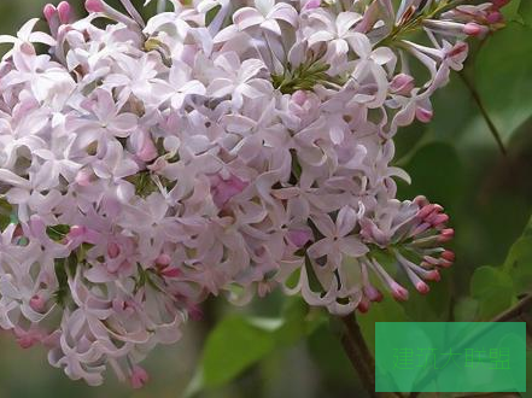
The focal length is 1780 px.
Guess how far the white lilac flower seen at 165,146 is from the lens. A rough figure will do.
about 36 centimeters
